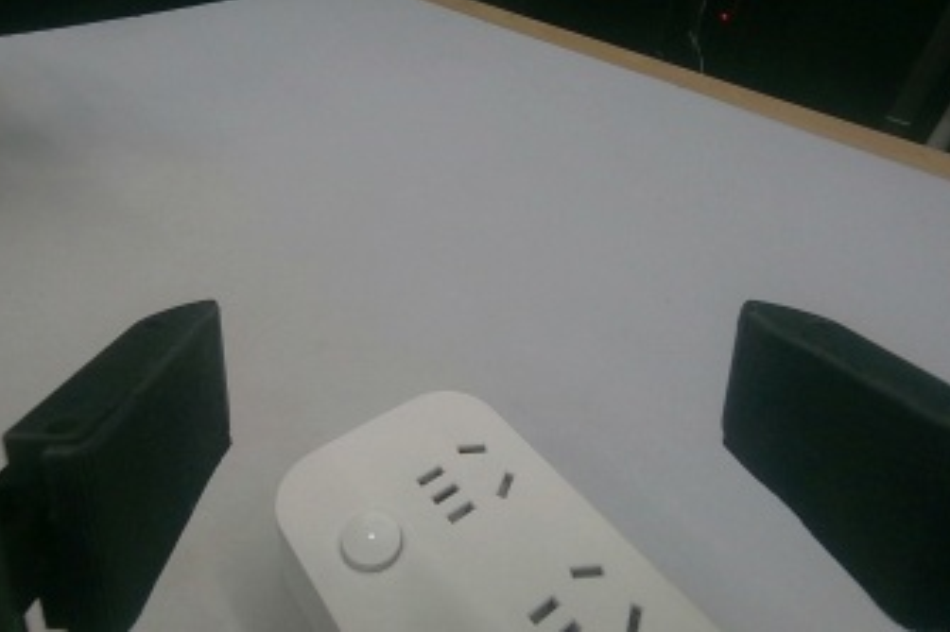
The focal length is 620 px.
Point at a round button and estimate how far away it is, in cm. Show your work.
Pixel: (372, 539)
Edges: (341, 541), (401, 541)
Apparent size = 401 - 341 = 60 px
Actual size ≈ 1.4 cm
Distance = focal length * actual size / apparent size = 620 * 1.4 / 60 = 14.5 cm
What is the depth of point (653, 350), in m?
0.241
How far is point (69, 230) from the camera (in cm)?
29.2
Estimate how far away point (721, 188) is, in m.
0.338
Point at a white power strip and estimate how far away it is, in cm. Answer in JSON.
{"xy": [446, 539], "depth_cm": 14.8}
